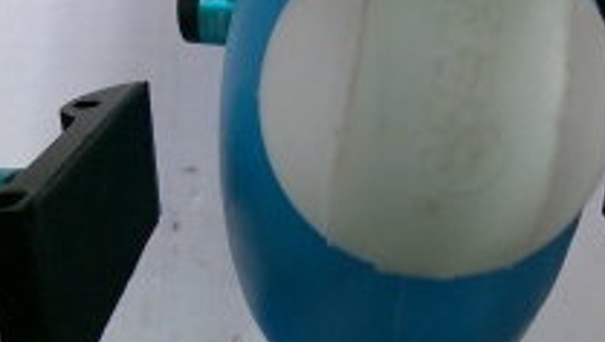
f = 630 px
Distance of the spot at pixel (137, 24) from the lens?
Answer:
13.5 in
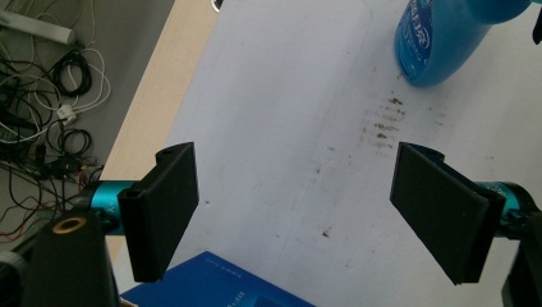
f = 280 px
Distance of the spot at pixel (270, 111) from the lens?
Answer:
14.2 in
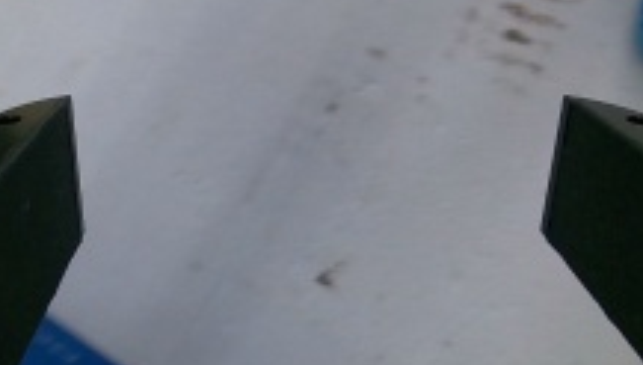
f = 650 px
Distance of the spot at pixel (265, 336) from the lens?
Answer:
11.3 in
